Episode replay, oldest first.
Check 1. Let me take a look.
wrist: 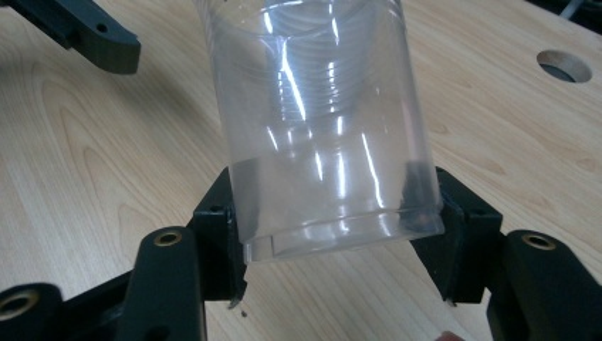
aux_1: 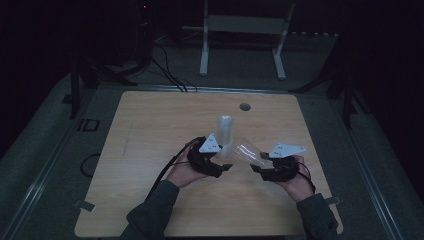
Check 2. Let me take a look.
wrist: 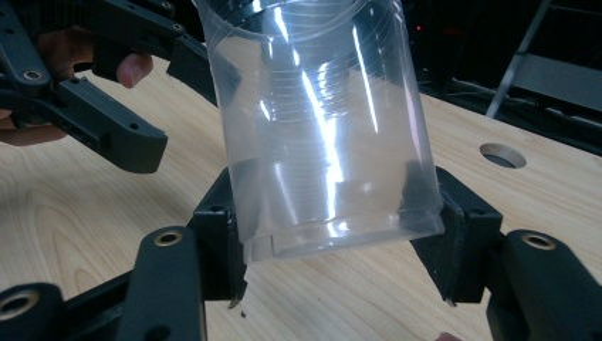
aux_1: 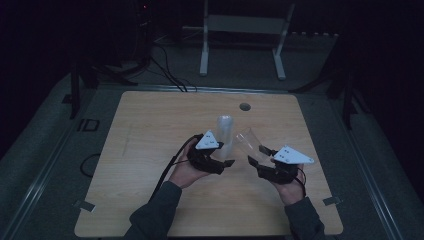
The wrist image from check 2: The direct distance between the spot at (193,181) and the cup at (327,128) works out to 253 millimetres.
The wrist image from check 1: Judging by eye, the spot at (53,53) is 272 millimetres from the camera.
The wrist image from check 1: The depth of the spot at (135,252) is 181 millimetres.
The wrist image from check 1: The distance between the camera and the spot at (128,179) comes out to 207 millimetres.
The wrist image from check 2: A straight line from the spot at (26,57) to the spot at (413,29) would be 2052 millimetres long.
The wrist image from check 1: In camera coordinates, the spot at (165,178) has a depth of 209 millimetres.
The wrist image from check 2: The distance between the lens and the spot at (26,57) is 110 millimetres.
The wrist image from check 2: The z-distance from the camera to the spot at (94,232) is 243 millimetres.
